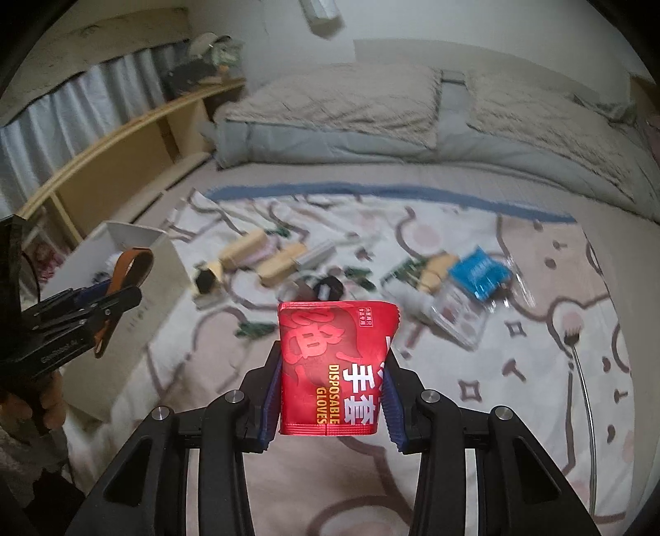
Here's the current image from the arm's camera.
Which would the camera see as farther away: the white box at (161, 288) or the blue packet at (479, 275)?
The white box.
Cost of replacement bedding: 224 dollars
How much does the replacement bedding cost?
The replacement bedding costs 224 dollars.
Along the viewing direction, how far away is the spot at (375, 244)?
0.392 meters.
Distance between the blue packet at (479, 275) and the white box at (161, 288) please
0.459 meters.
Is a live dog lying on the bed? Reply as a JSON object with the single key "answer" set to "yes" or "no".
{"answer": "no"}
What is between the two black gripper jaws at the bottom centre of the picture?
It is a red packet labelled as disposable gloves.
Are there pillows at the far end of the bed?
Yes, there are pillows at the far end of the bed.
